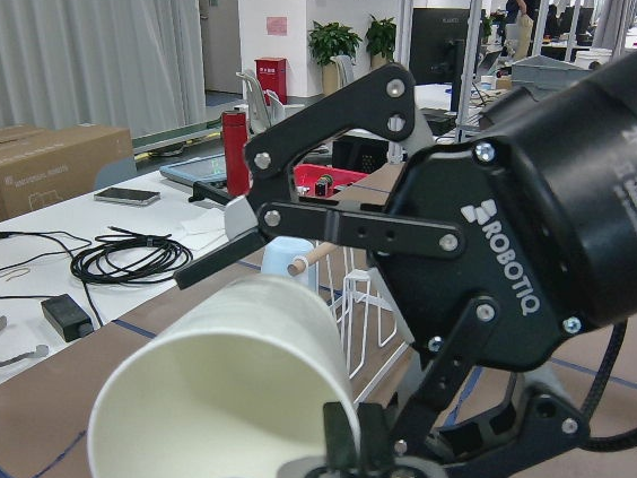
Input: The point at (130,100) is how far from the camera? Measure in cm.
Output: 409.2cm.
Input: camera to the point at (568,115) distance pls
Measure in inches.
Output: 5.9in.
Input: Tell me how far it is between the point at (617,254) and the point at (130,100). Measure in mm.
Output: 4377mm.
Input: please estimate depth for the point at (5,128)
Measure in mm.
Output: 3273mm.
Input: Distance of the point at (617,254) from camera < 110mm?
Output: No.
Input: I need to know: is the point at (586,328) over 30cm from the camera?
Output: No.
